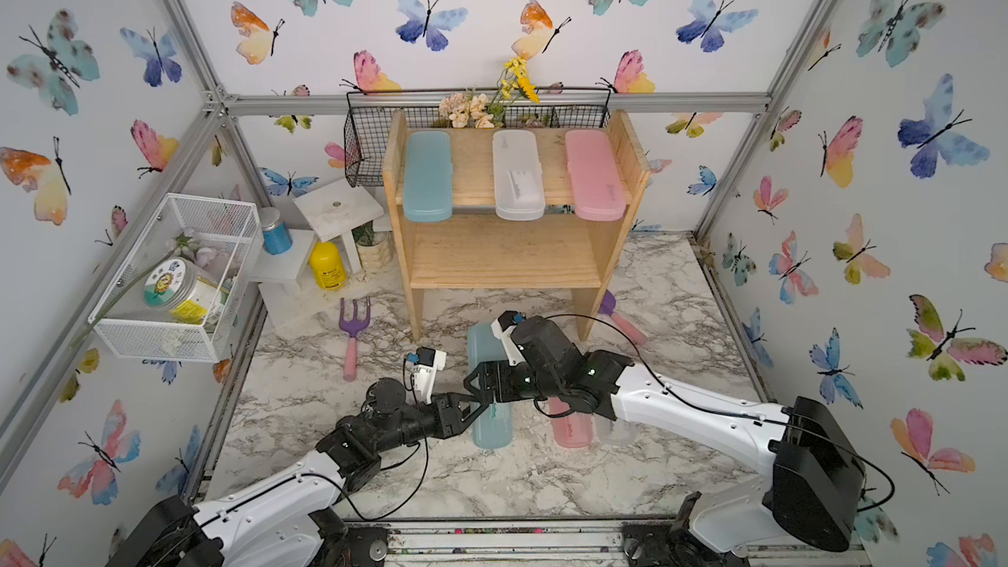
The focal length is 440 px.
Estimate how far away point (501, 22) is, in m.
0.866
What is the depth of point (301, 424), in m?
0.898
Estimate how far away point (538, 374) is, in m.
0.666
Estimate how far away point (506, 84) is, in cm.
85.1
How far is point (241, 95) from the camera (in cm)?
95.9
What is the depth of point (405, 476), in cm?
83.6
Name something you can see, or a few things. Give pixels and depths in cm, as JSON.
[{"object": "yellow bottle", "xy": [329, 269], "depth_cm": 103.7}, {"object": "aluminium base rail", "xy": [575, 550], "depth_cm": 76.3}, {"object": "black wire basket", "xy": [366, 128], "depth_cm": 97.8}, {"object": "clear jar colourful lid", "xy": [172, 282], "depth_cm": 64.2}, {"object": "white step block", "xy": [289, 299], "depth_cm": 108.0}, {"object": "blue tin can", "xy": [277, 237], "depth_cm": 95.6}]
